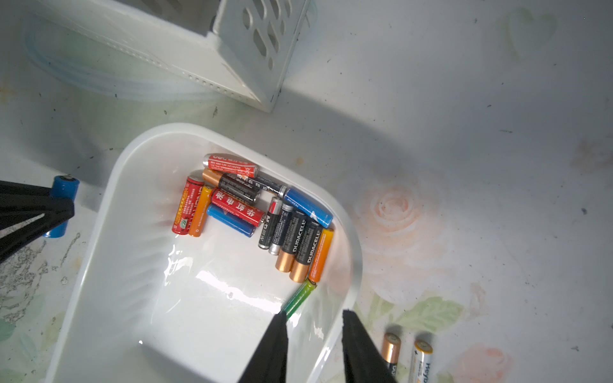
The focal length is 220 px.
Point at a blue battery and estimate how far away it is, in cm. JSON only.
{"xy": [215, 212], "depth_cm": 18.5}
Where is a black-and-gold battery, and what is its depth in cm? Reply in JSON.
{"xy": [309, 242], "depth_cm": 17.8}
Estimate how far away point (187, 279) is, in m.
0.204
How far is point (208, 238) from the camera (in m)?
0.199
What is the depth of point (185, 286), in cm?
20.4
